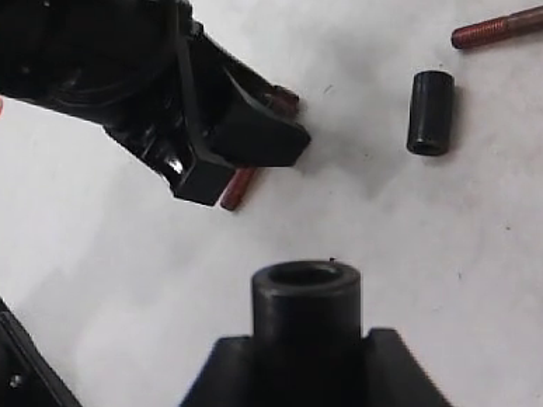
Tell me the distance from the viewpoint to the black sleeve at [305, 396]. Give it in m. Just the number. 0.106
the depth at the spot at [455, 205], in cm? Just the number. 26.1
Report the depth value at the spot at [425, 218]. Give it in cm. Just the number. 27.0
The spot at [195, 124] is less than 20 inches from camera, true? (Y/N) Y.
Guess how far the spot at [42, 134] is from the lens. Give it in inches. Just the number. 22.0
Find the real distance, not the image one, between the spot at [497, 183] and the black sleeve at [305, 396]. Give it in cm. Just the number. 16.8
